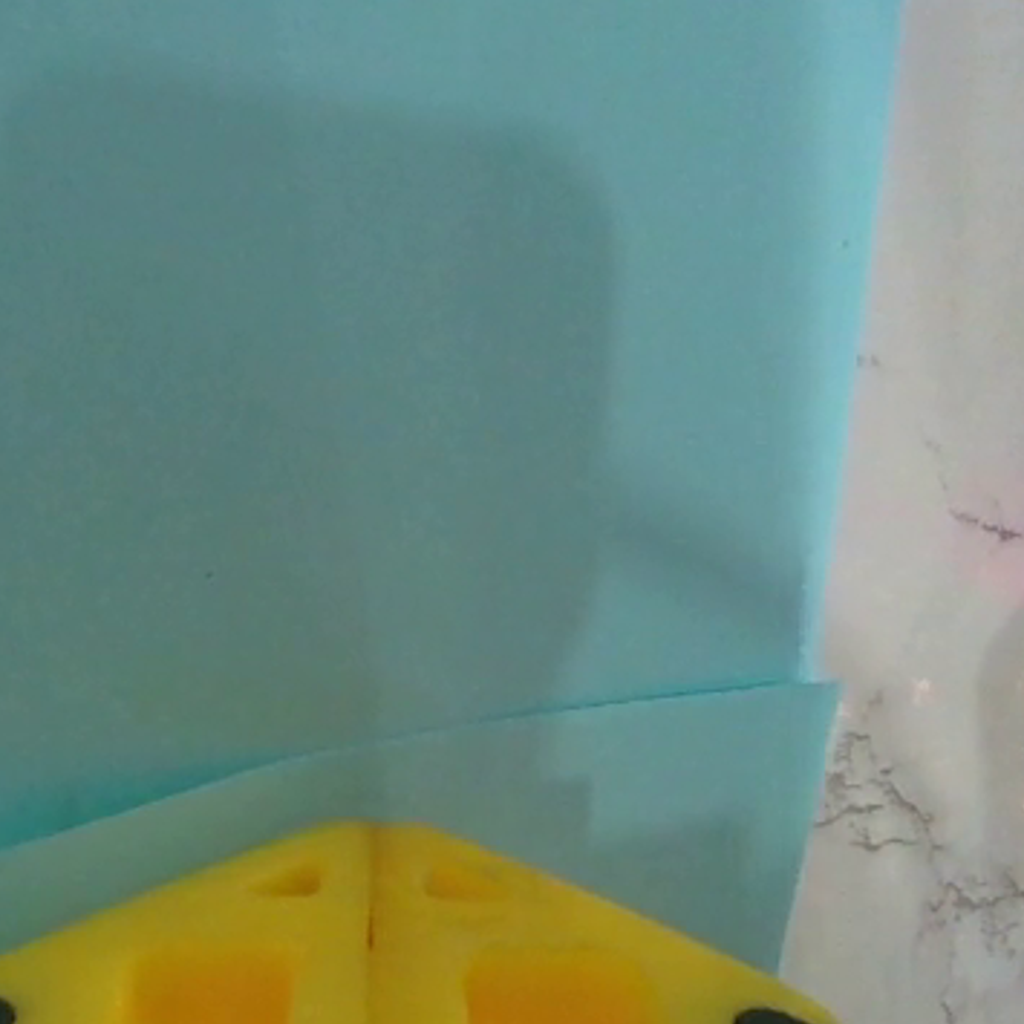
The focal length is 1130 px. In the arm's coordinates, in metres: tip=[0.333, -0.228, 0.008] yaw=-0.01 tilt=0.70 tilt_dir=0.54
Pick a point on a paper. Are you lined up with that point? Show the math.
Paper: pixel (307, 367)
Going straight down, the gripper lands at: (371, 886)
Gap right in the picture ≈ -0.006 m
Gap up in the picture ≈ 0.043 m
Picture right, in the arm's axes = (cos(yaw), sin(yaw)) = (cos(-0.01), sin(-0.01)) = (1.000, -0.010)
Picture up, in the arm's axes = (-sin(yaw), cos(yaw)) = (0.010, 1.000)
Move = gap right × picture right + gap up × picture up = -0.006 × (1.000, -0.010) + 0.043 × (0.010, 1.000) = (-0.006, 0.043) m
New position = tip + move = (0.333, -0.228) + (-0.006, 0.043) = (0.327, -0.185) m
Length of the move = √((-0.006)² + 0.043²) = 0.043 m
Lined up (within 0.02 m)? 0.043 ≥ 0.02, so no
